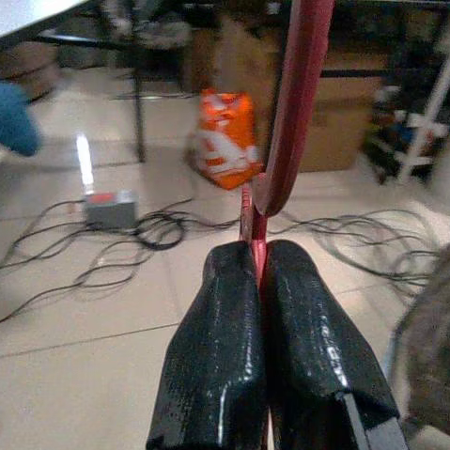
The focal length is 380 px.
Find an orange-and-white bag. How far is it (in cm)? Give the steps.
Position in the image: (226, 155)
Opposite edges: (229, 93), (229, 189)
Size in the image = 189 - 93 = 96 px
Physical size ≈ 34.0 cm
Distance = focal length × physical size / size in the image = 380 × 34.0 / 96 = 134.6 cm
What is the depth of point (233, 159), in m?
1.299
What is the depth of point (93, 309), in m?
0.937
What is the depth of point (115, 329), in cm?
90.4
